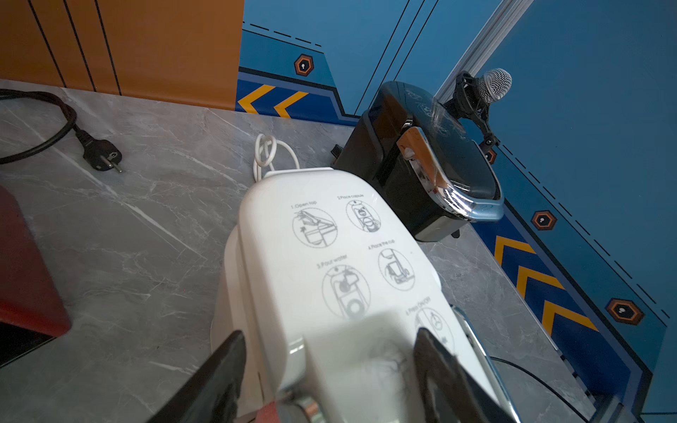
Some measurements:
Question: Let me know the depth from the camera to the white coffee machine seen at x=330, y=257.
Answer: Looks like 10.9 cm.

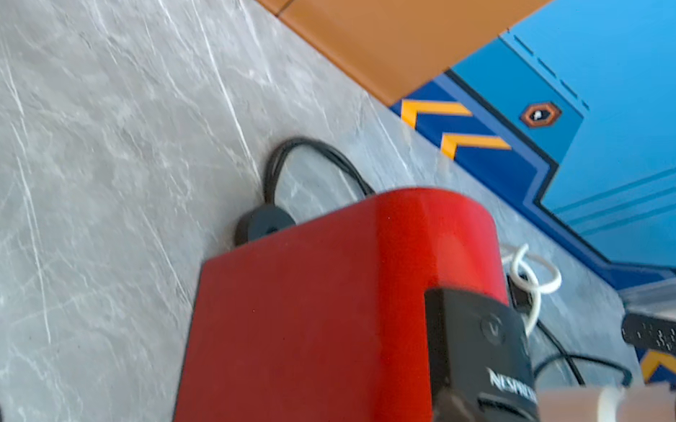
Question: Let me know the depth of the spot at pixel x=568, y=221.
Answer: Looks like 87.4 cm.

